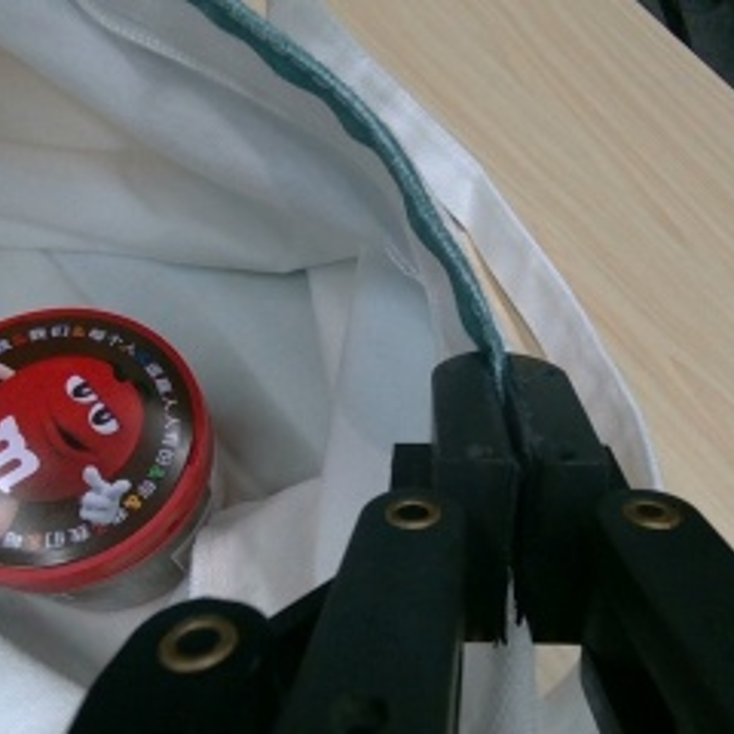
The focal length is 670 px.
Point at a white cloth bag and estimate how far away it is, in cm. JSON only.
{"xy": [105, 154], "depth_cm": 22.7}
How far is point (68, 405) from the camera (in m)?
0.150
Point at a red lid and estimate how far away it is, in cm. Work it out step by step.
Pixel: (53, 441)
Opposite edges: (48, 310), (48, 591)
Apparent size = 591 − 310 = 281 px
Physical size ≈ 6.5 cm
Depth = focal length × physical size / apparent size = 670 × 6.5 / 281 = 15.5 cm
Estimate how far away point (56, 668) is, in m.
0.189
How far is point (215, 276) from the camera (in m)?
0.255
